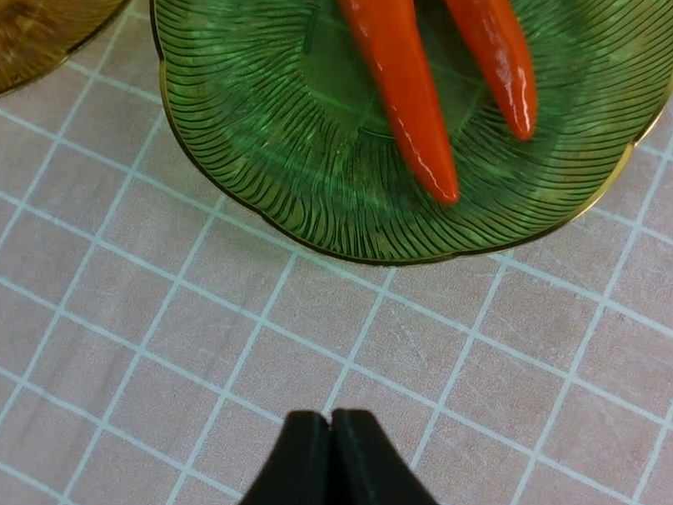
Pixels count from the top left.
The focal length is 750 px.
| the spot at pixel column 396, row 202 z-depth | 38.4 cm |
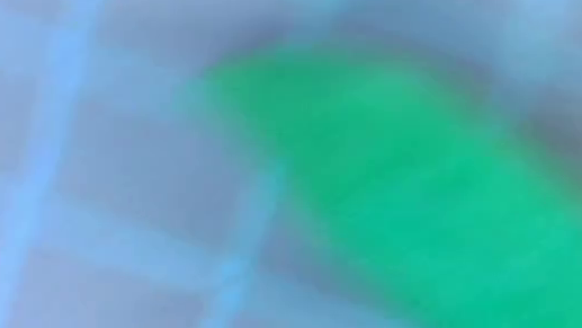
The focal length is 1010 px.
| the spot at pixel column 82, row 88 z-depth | 23.8 cm |
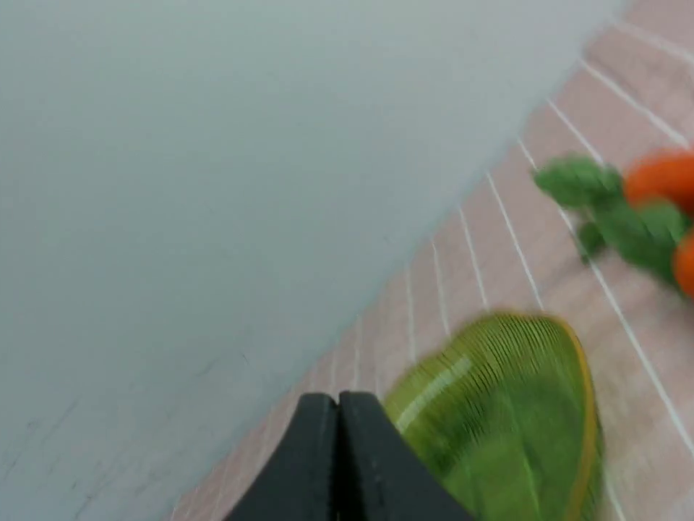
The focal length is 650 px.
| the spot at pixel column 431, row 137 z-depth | 65.1 cm |
